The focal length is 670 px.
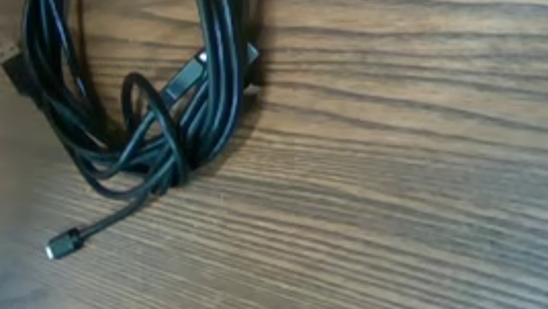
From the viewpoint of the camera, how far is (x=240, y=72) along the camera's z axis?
0.259 m

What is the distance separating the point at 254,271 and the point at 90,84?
0.128 meters

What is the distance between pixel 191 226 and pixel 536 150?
166mm

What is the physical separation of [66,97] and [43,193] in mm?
79

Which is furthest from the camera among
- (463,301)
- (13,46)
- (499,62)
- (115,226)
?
(13,46)

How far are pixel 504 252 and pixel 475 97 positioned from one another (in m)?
0.051

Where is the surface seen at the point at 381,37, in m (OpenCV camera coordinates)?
(0.037, -0.040, 0.225)

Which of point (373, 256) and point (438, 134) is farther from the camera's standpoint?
point (373, 256)

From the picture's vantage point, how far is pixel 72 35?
338 mm

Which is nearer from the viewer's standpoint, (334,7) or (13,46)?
(334,7)

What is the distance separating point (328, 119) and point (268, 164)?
0.122 ft

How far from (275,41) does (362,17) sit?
4.1 centimetres

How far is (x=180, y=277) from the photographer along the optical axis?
0.327m

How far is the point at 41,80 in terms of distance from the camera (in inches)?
13.39

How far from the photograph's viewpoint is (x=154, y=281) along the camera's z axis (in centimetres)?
34.1

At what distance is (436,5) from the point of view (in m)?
0.209

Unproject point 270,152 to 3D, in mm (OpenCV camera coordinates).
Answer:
(-1, -1, 270)

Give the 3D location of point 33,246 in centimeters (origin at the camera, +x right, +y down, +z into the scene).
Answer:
(-14.5, 5.4, 41.3)

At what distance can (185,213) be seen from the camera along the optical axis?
1.029 feet

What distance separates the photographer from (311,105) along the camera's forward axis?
0.251m

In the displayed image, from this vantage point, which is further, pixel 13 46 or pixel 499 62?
pixel 13 46

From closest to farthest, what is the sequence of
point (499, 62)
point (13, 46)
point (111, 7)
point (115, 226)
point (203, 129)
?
point (499, 62) → point (203, 129) → point (111, 7) → point (115, 226) → point (13, 46)

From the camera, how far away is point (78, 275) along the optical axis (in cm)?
38.5
